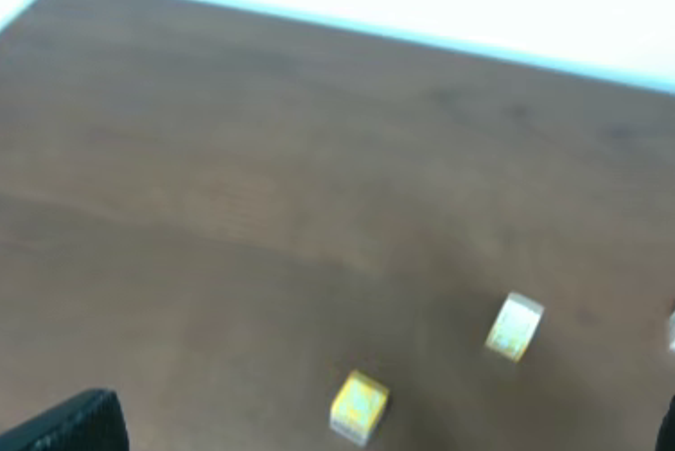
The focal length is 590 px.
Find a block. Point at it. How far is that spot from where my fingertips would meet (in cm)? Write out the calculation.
Where the fingertips would meet: at (381, 422), depth: about 9.5 cm
Block: at (359, 401), depth: about 40.5 cm
Forward = object depth - fingertip depth = 40.5 - 9.5 = 31.0 cm
Right of the fingertips: about -1.8 cm
Down from the fingertips: about 9.5 cm
Straight-line distance = sqrt(forward^2 + right^2 + down^2) = sqrt(31.0^2 + (-1.8)^2 + 9.5^2) = 32.5 cm
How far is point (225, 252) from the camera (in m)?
0.507
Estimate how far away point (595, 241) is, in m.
0.549
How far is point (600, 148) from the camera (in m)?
0.630
